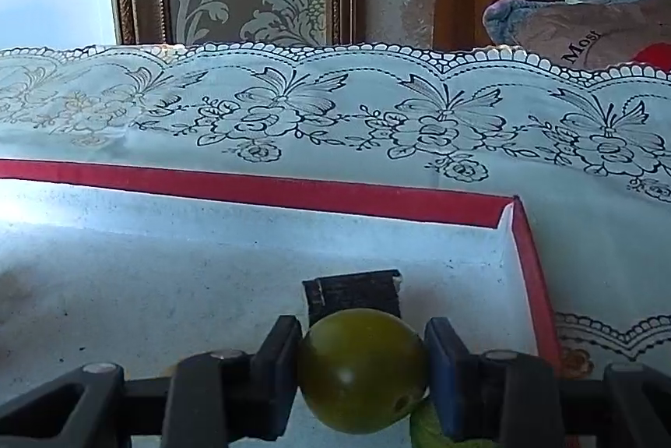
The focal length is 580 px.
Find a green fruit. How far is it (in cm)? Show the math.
Position in the image: (360, 360)
Endpoints: (363, 308), (363, 433)
Apparent span = 433 − 308 = 125 px
Physical span ≈ 2.8 cm
Depth = focal length × physical span / apparent span = 580 × 2.8 / 125 = 13.0 cm
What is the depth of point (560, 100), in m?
0.422
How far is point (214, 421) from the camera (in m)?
0.073
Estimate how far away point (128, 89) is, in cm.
44.4
